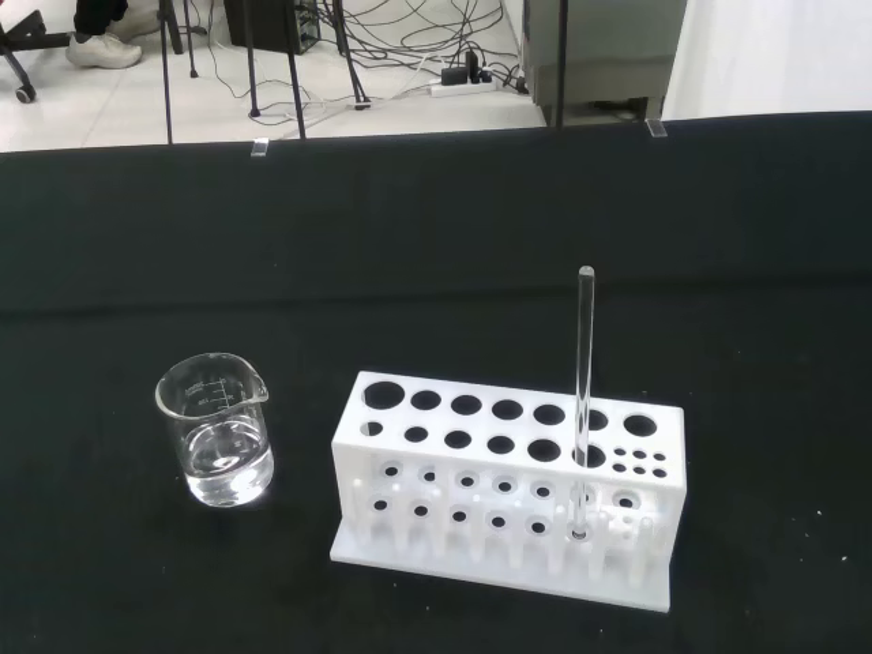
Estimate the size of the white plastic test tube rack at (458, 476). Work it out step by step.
True size ~ 22.7 cm
Opposite edges: (335, 464), (681, 510)
Size in pixels = sqrt((681 - 335)**2 + (510 - 464)**2) = 349 px
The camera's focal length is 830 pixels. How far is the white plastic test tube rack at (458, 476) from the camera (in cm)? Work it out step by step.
Distance = focal length * true size / size in pixels = 830 * 22.7 / 349 = 54.0 cm
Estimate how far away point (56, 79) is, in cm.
302.5
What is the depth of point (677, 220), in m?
0.90
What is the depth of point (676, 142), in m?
1.03
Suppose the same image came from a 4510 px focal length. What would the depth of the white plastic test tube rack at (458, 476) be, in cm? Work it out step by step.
Distance = focal length * true size / size in pixels = 4510 * 22.7 / 349 = 293.3 cm
